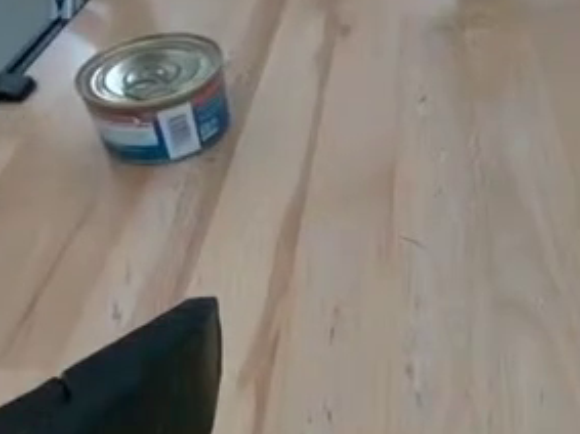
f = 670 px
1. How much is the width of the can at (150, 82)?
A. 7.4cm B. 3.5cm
A
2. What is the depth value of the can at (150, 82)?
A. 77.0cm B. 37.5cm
B
